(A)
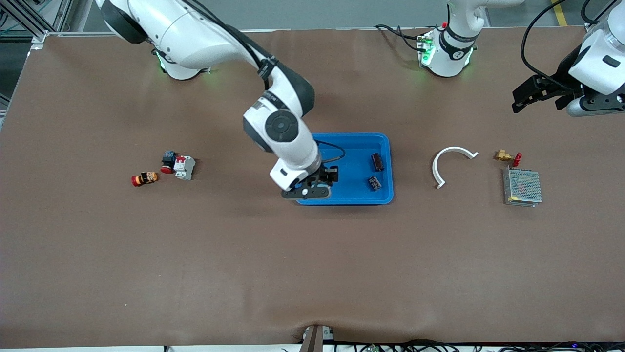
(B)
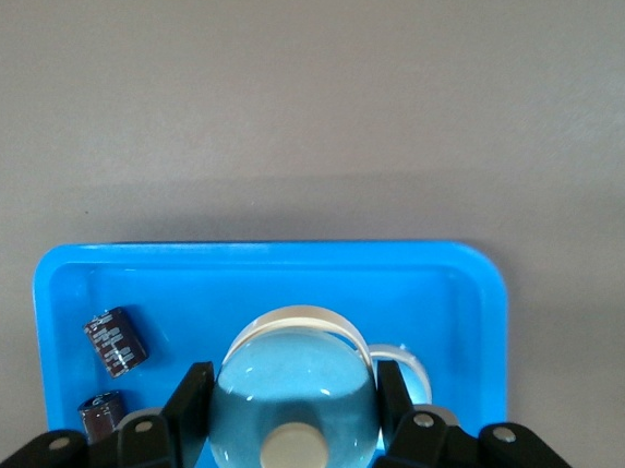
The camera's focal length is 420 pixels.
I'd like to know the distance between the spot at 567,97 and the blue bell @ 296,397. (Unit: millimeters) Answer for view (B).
240
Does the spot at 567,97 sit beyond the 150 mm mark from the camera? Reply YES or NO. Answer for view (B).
YES
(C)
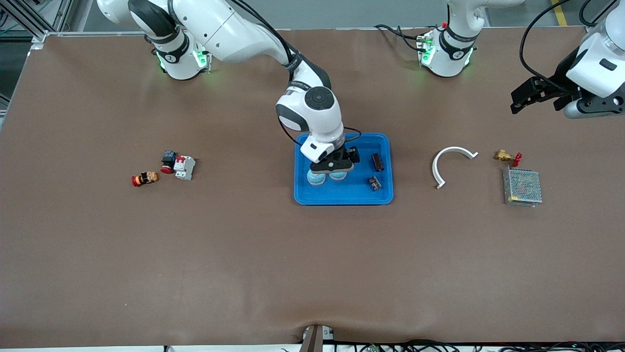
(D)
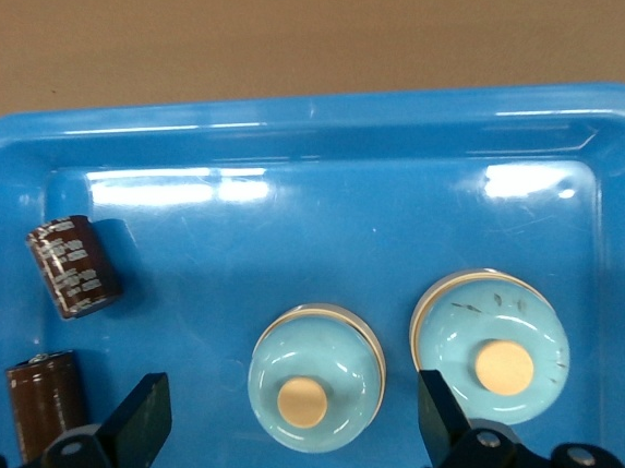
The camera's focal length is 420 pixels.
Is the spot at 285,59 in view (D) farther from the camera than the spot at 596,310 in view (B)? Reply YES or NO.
NO
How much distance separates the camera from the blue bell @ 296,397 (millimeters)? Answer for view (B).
124
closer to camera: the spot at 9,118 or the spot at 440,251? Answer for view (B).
spot at 440,251
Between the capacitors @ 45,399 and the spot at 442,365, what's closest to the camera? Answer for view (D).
spot at 442,365
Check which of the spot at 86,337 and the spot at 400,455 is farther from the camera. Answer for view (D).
spot at 86,337
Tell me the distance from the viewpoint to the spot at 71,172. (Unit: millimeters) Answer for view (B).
336
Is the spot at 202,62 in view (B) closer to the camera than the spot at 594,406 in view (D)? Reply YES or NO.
NO
